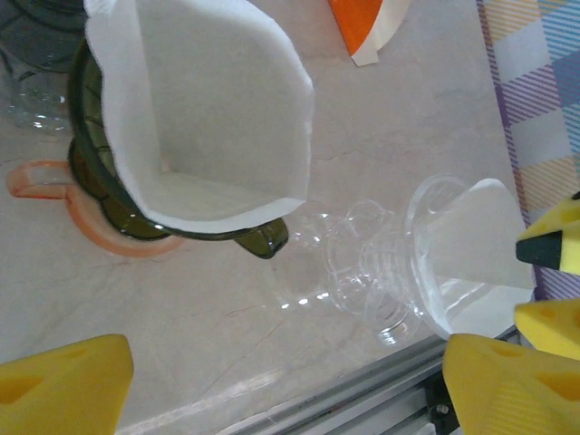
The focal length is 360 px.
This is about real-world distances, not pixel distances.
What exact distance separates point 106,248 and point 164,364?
101 mm

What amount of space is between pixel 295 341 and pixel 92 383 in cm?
28.9

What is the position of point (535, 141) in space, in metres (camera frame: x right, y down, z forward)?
(0.485, -0.149, 0.682)

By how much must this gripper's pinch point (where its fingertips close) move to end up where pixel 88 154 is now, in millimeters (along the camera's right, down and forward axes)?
(-70, -58, 32)

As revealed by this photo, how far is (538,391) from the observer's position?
62 mm

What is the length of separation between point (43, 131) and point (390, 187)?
0.374 meters

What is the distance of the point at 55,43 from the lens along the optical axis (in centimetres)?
18.3

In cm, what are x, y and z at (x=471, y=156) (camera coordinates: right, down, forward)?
(30.9, -10.3, 58.5)

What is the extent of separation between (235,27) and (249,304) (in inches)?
9.31

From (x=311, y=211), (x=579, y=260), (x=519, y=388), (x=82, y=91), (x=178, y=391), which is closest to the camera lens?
(x=519, y=388)

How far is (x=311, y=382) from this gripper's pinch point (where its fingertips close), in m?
0.287

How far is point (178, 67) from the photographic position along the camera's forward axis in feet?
0.538

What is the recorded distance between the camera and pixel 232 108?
18.3 cm

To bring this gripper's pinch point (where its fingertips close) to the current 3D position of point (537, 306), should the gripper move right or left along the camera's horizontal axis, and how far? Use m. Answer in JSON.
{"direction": "right", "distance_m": 0.109}

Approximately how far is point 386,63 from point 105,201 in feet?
1.448

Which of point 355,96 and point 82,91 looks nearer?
point 82,91

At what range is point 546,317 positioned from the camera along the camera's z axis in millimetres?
146

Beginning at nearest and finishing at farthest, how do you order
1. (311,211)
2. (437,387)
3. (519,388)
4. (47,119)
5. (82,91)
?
(519,388) < (82,91) < (47,119) < (311,211) < (437,387)

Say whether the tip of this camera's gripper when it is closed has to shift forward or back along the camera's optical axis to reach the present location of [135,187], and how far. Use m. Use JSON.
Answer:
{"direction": "forward", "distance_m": 0.033}

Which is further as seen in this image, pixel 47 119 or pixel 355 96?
pixel 355 96

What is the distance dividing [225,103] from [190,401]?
235 mm

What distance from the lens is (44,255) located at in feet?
0.810

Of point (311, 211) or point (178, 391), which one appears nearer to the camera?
point (178, 391)

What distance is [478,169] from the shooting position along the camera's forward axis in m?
0.590

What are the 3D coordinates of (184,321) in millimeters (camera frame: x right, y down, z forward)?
(-83, 85, 292)

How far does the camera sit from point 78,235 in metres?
0.260

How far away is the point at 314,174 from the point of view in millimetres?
394
